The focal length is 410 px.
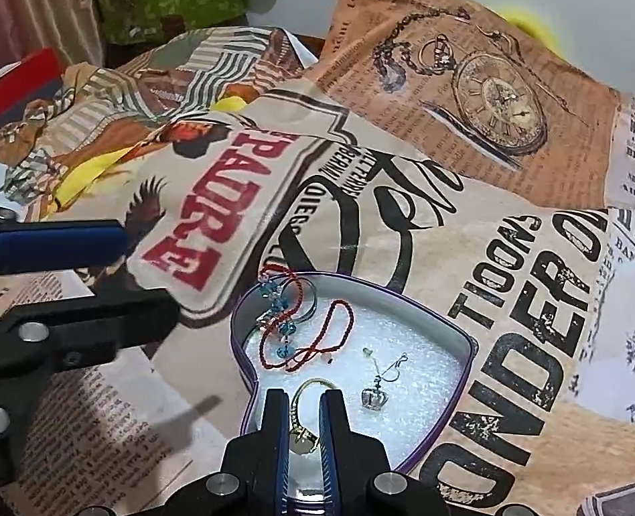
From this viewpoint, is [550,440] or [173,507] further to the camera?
[550,440]

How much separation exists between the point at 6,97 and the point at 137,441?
3.560 ft

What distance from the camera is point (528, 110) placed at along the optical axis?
42.3 cm

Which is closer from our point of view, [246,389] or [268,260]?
[246,389]

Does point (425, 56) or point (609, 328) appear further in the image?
point (425, 56)

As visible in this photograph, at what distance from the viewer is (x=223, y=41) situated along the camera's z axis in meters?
0.881

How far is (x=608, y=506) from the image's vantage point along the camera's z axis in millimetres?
110

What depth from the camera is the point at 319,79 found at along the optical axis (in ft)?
1.361

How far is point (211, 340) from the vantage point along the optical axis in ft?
0.641

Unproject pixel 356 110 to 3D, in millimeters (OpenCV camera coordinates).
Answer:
(41, -153, 411)

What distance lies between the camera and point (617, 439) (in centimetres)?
13.9

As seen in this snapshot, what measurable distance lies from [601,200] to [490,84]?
0.178 meters

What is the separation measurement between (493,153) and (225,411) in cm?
36.7

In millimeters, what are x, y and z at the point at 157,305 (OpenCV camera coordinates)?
(-46, 13, 114)

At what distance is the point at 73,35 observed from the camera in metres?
1.259

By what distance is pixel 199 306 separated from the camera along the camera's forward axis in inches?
8.10

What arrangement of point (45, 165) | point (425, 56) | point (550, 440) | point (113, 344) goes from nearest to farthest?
point (113, 344) < point (550, 440) < point (425, 56) < point (45, 165)

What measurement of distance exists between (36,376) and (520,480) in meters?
0.172

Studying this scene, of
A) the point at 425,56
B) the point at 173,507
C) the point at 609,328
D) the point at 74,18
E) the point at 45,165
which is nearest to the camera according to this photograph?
the point at 173,507

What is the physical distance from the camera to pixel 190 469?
0.491ft

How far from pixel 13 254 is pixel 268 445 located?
102 mm

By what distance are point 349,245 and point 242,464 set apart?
152 mm

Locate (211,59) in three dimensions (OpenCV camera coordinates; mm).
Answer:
(-235, -460, 853)
